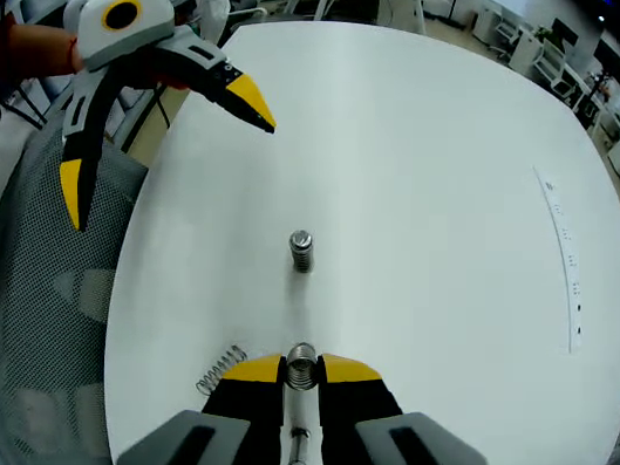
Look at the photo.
1. What is the distance between the surface at 462,356 and the spring @ 300,363, measured point to point?
(A) 1 inch
(B) 2 inches
(C) 3 inches
(D) 7 inches
D
2. dist the surface at 243,143 to the surface at 167,237?
(A) 3 inches
(B) 5 inches
(C) 9 inches
B
3. Depth to the spring @ 300,363, please.
(A) 8 inches
(B) 4 inches
(C) 2 inches
(D) 1 inch
B
